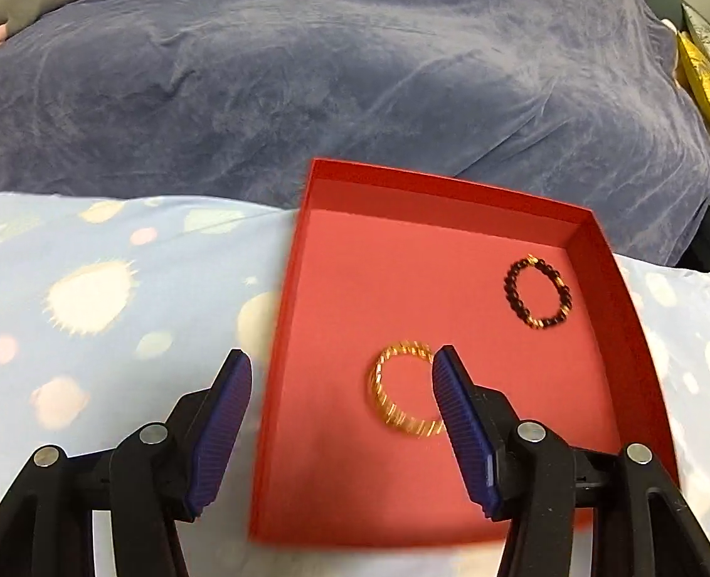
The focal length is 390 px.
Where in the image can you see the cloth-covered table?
[27,317]

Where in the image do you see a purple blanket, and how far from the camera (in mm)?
[310,27], 578 mm

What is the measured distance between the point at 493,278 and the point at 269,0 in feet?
2.553

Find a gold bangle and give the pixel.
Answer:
(392, 406)

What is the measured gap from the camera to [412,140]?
2.156ft

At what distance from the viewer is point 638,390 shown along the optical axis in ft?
0.683

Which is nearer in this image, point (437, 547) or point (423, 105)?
point (437, 547)

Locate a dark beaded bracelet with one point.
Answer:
(539, 294)

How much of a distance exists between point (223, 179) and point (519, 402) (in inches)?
25.37

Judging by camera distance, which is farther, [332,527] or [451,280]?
[451,280]

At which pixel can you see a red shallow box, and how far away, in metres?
(316, 467), 0.189 metres

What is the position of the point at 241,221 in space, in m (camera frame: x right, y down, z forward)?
(-0.084, -0.049, 0.279)

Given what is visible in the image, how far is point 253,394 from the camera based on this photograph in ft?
0.678

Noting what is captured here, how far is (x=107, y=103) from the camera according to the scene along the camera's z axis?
56.3cm

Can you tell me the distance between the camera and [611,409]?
230 mm

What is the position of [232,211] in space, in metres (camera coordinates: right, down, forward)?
(-0.095, -0.059, 0.288)

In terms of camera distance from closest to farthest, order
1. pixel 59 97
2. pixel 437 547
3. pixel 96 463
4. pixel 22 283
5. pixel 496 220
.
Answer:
pixel 96 463
pixel 437 547
pixel 22 283
pixel 496 220
pixel 59 97

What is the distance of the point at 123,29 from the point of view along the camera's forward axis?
20.36 inches

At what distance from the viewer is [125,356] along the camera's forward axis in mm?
202

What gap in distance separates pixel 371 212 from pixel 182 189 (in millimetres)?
553

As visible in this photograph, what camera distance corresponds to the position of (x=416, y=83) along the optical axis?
598mm

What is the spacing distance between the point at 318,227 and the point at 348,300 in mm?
68
